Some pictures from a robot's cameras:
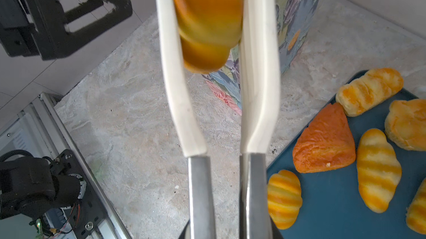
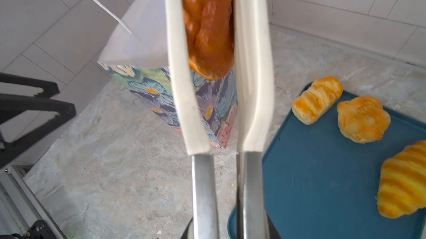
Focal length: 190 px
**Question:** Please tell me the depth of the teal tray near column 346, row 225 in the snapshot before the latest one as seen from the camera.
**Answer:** 0.330 m

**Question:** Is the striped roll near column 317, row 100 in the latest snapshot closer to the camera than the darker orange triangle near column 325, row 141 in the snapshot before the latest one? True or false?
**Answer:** False

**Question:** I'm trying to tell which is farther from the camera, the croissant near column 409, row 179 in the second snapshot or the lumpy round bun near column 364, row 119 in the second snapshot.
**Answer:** The lumpy round bun

